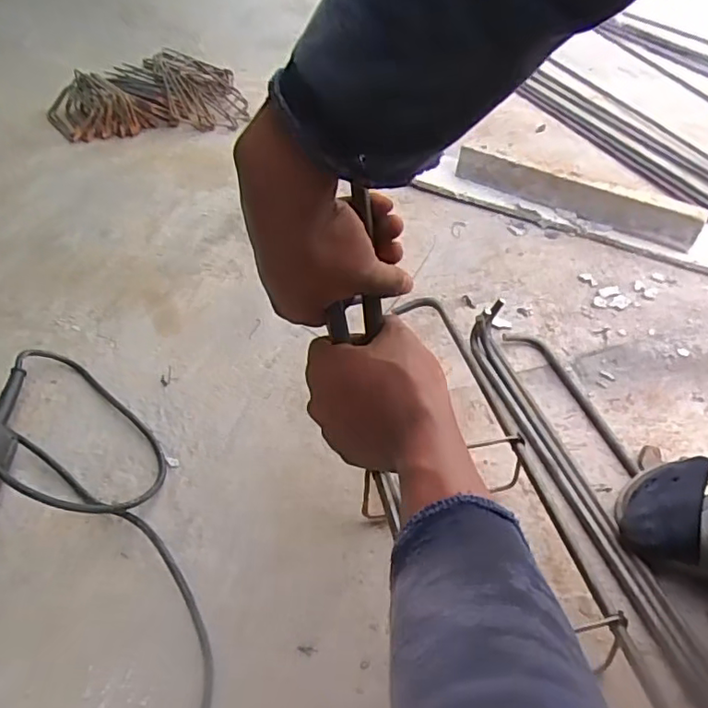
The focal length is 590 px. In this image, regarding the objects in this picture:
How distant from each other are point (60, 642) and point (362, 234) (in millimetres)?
366

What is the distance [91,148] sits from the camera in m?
1.062

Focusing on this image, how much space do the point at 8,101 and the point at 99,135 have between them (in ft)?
0.942

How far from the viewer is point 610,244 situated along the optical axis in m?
0.899

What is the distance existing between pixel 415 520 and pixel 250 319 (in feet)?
1.530

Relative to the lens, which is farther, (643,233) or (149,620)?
(643,233)

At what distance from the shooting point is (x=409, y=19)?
0.836 feet

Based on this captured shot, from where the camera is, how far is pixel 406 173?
1.039ft

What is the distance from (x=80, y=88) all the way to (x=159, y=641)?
3.532 ft

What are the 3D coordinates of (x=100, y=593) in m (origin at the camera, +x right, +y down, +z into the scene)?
(-0.197, 0.186, 0.455)

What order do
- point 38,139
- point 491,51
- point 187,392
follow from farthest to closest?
point 38,139, point 187,392, point 491,51

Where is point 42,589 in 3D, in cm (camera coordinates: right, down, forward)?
(-24.3, 18.4, 45.7)

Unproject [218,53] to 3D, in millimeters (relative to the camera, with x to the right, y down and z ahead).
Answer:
(-365, -805, 1569)

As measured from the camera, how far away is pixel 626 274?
845mm

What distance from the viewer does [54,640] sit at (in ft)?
1.409

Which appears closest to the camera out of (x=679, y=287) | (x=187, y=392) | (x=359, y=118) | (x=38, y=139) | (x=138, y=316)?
(x=359, y=118)

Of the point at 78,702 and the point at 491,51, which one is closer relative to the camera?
the point at 491,51

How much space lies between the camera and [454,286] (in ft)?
2.605

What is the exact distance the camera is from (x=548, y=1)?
23.2 centimetres

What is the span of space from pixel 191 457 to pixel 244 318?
0.695 ft

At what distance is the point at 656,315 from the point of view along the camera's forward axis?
77.2 centimetres

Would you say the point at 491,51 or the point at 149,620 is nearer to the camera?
the point at 491,51

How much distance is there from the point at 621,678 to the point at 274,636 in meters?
0.255
